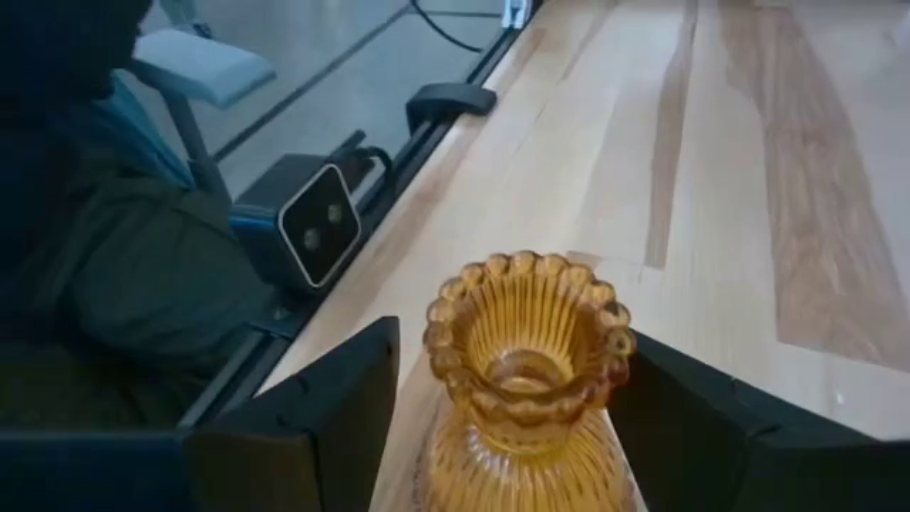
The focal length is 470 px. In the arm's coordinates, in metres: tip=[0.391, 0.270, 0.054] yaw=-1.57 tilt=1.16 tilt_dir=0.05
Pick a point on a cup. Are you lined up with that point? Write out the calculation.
Cup: at (448, 320)
Where the gripper would land if it went straight down: (501, 338)
Gap right in the picture ≈ -0.010 m
Gap up in the picture ≈ -0.008 m (measured in the arm's xy plane; from this camera angle, the point appears above the landing spot)
Picture right, in the arm's axes = (cos(yaw), sin(yaw)) = (cos(-1.57), sin(-1.57)) = (0.001, -1.000)
Picture up, in the arm's axes = (-sin(yaw), cos(yaw)) = (1.000, 0.001)
Move = gap right * picture right + gap up * picture up = -0.010 * (0.001, -1.000) + (-0.008) * (1.000, 0.001) = (-0.008, 0.010) m
Target = tip + move = (0.391, 0.270) + (-0.008, 0.010) = (0.383, 0.280) m
Distance to move = sqrt((-0.008)^2 + 0.010^2) = 0.013 m
Lined up (within 0.02 m)? 0.013 < 0.02, so yes
